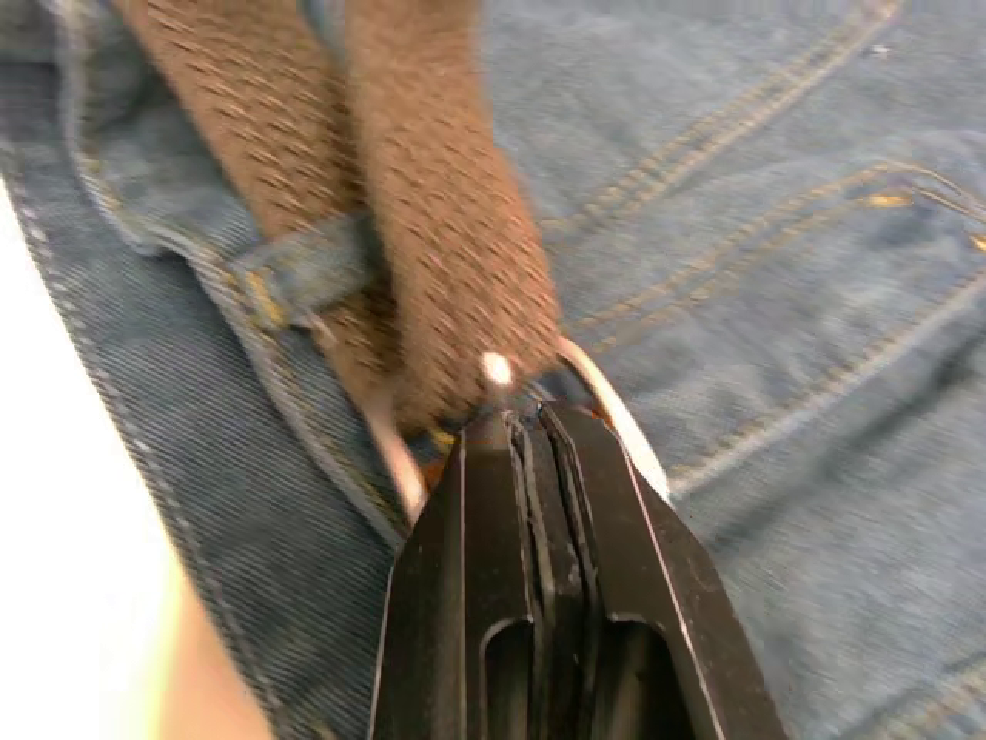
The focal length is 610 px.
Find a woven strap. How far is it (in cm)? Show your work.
Pixel: (296, 131)
Edges: (261, 226), (481, 96)
Size in pixels = √((481 − 261)² + (226 − 96)²) = 256 px
Physical size ≈ 4.5 cm
Distance from the camera = focal length × physical size / size in pixels = 610 × 4.5 / 256 = 10.7 cm
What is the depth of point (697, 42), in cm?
18.5
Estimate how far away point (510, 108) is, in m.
0.165
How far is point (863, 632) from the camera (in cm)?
9.8
